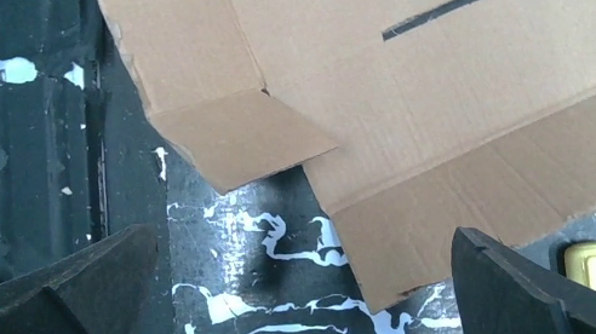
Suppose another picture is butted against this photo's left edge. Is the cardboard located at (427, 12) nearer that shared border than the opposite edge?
no

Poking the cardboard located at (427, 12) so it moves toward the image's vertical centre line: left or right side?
right

